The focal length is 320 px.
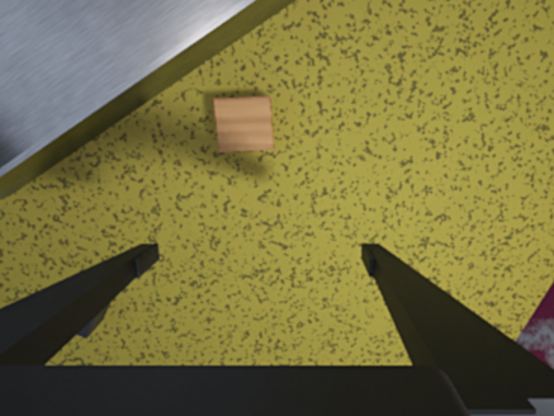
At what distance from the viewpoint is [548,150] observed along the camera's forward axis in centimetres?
23.4

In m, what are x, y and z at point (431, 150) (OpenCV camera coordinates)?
(0.121, -0.045, 0.236)

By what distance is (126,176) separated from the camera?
0.813ft

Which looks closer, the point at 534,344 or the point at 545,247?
the point at 545,247

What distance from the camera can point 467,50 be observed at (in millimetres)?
215

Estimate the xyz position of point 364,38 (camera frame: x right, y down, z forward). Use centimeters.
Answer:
(6.2, -12.0, 21.5)

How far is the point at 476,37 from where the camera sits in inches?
8.35

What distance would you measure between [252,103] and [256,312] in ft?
0.571

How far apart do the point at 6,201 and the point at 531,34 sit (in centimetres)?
40.7

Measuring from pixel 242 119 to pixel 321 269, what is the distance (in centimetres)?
13.7

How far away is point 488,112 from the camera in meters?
0.227

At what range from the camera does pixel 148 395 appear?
0.046 m

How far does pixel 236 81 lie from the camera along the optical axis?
0.226m

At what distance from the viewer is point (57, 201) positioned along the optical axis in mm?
255

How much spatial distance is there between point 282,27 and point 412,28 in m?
0.092
